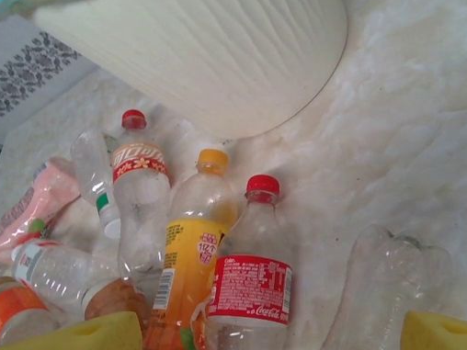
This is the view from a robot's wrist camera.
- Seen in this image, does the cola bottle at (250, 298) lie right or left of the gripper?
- left
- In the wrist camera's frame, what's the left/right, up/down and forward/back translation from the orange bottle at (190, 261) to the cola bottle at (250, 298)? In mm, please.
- 52 millimeters right, 19 millimeters down and 40 millimeters back
